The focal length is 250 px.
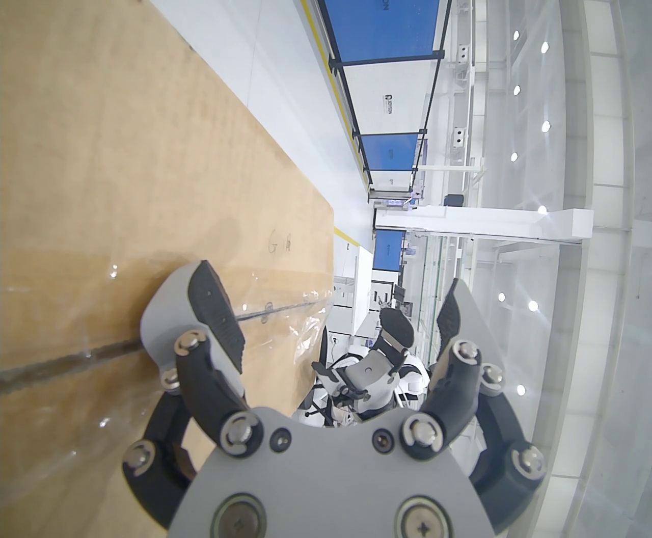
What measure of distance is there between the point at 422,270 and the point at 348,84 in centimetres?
530.0

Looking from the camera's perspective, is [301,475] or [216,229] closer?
[301,475]

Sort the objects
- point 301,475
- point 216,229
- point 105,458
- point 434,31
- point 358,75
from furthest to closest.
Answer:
point 358,75 → point 434,31 → point 216,229 → point 105,458 → point 301,475

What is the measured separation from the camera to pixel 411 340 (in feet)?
0.945

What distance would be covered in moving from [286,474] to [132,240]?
0.277 feet

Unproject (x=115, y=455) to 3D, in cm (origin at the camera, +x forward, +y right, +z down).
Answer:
(7.6, -7.4, 6.3)

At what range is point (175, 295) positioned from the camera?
8.5 cm

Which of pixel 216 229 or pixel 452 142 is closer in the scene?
pixel 216 229

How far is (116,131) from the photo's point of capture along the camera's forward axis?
2.77 inches

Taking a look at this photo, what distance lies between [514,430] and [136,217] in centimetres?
13.7

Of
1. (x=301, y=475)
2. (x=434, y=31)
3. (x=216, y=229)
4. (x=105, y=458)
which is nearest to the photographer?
(x=301, y=475)

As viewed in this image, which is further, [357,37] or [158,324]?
[357,37]

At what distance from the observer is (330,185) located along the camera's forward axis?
3064mm

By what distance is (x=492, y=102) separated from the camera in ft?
16.997

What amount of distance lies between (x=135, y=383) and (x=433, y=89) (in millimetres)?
3630

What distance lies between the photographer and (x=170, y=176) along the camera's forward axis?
0.091 m

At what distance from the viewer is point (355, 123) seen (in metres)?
3.580

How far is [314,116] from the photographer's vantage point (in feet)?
7.396

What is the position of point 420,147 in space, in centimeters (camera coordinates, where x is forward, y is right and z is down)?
(408.0, 148.5, -206.2)

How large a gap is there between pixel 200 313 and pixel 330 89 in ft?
10.470

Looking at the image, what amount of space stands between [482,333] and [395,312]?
22.0 cm

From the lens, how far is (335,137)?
3032 millimetres

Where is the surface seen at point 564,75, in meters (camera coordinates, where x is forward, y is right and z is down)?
(3.960, 4.284, -3.583)
